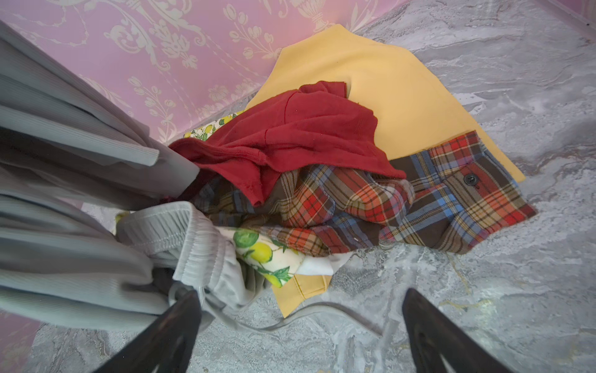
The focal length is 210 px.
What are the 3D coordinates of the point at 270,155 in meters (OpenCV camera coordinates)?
(-0.034, -0.030, 0.247)

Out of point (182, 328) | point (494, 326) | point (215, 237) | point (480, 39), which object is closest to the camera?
point (182, 328)

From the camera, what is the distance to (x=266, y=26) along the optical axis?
1.375 ft

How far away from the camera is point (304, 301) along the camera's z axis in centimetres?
26.9

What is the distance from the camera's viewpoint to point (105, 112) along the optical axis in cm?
14.0

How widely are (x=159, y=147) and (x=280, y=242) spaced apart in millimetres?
129

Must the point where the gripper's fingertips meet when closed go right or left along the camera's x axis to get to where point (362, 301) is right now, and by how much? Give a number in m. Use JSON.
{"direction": "right", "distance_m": 0.074}

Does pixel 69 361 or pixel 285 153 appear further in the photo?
pixel 69 361

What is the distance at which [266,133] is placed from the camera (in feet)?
0.816

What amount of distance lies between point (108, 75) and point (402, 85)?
0.582 meters

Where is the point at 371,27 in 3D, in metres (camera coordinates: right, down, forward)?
(0.144, -0.287, 0.416)

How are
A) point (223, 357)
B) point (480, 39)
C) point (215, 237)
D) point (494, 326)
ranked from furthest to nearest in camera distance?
1. point (480, 39)
2. point (223, 357)
3. point (494, 326)
4. point (215, 237)

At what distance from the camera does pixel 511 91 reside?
0.264m

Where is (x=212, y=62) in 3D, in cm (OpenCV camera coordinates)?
(-19.0, -24.5, 45.8)

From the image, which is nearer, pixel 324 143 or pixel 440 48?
pixel 324 143

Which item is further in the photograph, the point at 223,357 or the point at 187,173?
the point at 223,357

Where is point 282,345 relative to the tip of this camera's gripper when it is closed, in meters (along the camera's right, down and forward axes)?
(-0.020, 0.140, 0.166)

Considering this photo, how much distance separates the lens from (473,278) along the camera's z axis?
21.2 cm

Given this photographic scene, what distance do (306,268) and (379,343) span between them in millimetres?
117

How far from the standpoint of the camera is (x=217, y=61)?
456 mm

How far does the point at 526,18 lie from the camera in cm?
29.3

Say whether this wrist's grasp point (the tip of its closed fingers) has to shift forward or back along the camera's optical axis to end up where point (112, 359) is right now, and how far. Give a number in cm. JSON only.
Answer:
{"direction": "back", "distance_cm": 3.5}

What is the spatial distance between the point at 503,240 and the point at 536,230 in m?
0.028

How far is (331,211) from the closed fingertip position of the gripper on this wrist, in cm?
14.2

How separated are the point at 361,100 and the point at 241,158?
0.685 ft

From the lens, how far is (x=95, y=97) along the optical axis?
0.451 ft

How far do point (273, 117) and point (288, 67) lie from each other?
21.3cm
